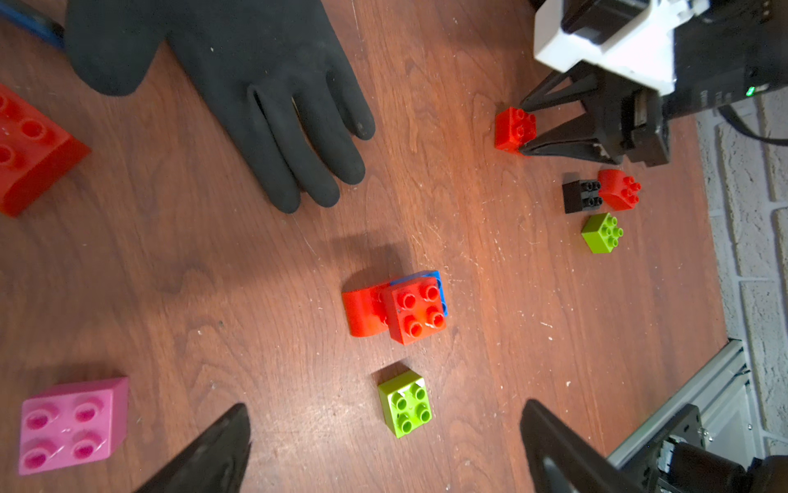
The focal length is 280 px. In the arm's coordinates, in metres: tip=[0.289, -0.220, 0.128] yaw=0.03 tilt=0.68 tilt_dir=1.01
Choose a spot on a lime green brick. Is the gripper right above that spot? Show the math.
Lime green brick: at (403, 392)
Where the gripper would land: (322, 338)
Offset right in the picture ≈ 0.057 m
Offset up in the picture ≈ -0.040 m
Picture right, in the arm's axes = (cos(yaw), sin(yaw)) = (cos(0.03), sin(0.03)) = (1.000, 0.030)
Picture up, in the arm's axes = (-sin(yaw), cos(yaw)) = (-0.030, 1.000)
Move = offset right × picture right + offset up × picture up = 0.057 × (1.000, 0.030) + (-0.040) × (-0.030, 1.000) = (0.058, -0.038) m
Goal = tip + move = (0.289, -0.220) + (0.058, -0.038) = (0.347, -0.258) m
Length of the move = √(0.058² + (-0.038)²) = 0.069 m
Lined up (within 0.02 m)? 0.069 ≥ 0.02, so no
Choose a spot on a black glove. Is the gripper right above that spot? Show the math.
Black glove: at (258, 52)
Where the gripper would land: (322, 338)
Offset right in the picture ≈ -0.047 m
Offset up in the picture ≈ 0.172 m
Picture right, in the arm's axes = (cos(yaw), sin(yaw)) = (cos(0.03), sin(0.03)) = (1.000, 0.030)
Picture up, in the arm's axes = (-sin(yaw), cos(yaw)) = (-0.030, 1.000)
Move = offset right × picture right + offset up × picture up = -0.047 × (1.000, 0.030) + 0.172 × (-0.030, 1.000) = (-0.052, 0.171) m
Goal = tip + move = (0.289, -0.220) + (-0.052, 0.171) = (0.237, -0.049) m
Length of the move = √((-0.052)² + 0.171²) = 0.179 m
Lined up (within 0.02 m)? 0.179 ≥ 0.02, so no
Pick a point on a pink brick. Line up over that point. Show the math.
Pink brick: at (75, 416)
Where the gripper would land: (322, 338)
Offset right in the picture ≈ -0.122 m
Offset up in the picture ≈ -0.020 m
Picture right, in the arm's axes = (cos(yaw), sin(yaw)) = (cos(0.03), sin(0.03)) = (1.000, 0.030)
Picture up, in the arm's axes = (-sin(yaw), cos(yaw)) = (-0.030, 1.000)
Move = offset right × picture right + offset up × picture up = -0.122 × (1.000, 0.030) + (-0.020) × (-0.030, 1.000) = (-0.121, -0.024) m
Goal = tip + move = (0.289, -0.220) + (-0.121, -0.024) = (0.168, -0.244) m
Length of the move = √((-0.121)² + (-0.024)²) = 0.123 m
Lined up already (within 0.02 m)? 0.123 ≥ 0.02, so no
